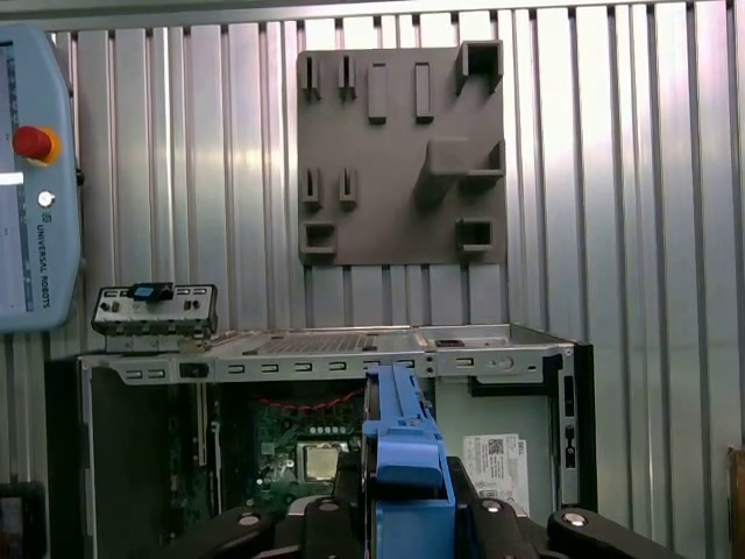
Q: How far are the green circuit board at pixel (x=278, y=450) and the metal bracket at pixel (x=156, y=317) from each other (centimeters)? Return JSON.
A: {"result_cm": 19.2}
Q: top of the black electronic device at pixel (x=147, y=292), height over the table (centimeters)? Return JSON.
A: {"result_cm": 14.4}
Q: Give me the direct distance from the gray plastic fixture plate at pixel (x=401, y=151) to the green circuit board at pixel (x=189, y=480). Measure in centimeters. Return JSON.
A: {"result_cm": 38.8}
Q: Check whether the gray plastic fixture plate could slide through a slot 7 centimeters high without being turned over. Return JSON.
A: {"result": false}
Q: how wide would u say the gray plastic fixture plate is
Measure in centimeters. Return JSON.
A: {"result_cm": 19.8}
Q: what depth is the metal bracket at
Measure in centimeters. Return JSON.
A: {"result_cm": 33.6}
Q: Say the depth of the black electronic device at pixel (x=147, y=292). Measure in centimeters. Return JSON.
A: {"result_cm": 32.9}
